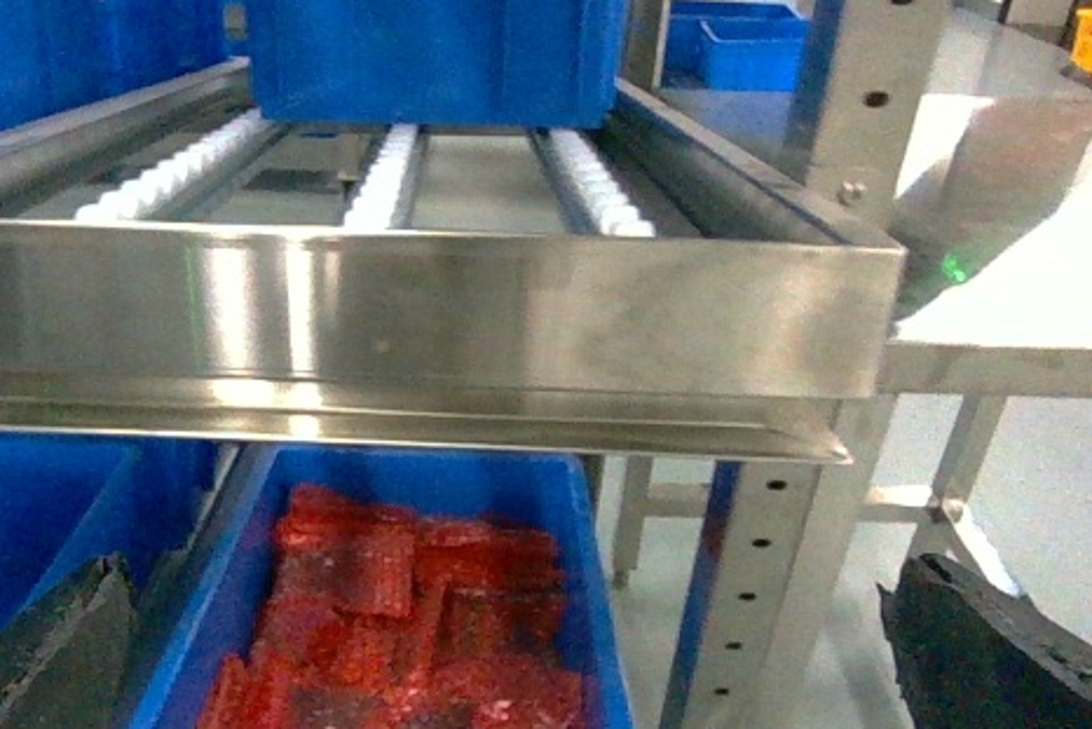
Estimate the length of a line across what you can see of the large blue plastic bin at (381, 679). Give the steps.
Physical size ~ 34.8 cm
Opposite edges: (153, 679), (622, 679)
Size in pixels = 622 - 153 = 469 px
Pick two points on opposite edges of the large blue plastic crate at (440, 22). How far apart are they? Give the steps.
Physical size ~ 32.2 cm
Opposite edges: (248, 21), (621, 23)
Size in pixels = sqrt((621 - 248)**2 + (23 - 21)**2) = 373 px
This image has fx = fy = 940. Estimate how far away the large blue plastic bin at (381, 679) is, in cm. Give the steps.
Distance = focal length * physical size / size in pixels = 940 * 34.8 / 469 = 69.7 cm
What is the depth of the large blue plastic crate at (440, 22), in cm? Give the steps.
Distance = focal length * physical size / size in pixels = 940 * 32.2 / 373 = 81.1 cm
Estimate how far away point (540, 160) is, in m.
0.845
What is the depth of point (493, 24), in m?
0.812
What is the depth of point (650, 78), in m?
1.082
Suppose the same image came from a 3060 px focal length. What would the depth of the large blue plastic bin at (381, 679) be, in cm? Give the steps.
Distance = focal length * physical size / size in pixels = 3060 * 34.8 / 469 = 227.1 cm
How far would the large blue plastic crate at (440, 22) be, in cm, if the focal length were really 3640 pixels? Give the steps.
Distance = focal length * physical size / size in pixels = 3640 * 32.2 / 373 = 314.2 cm
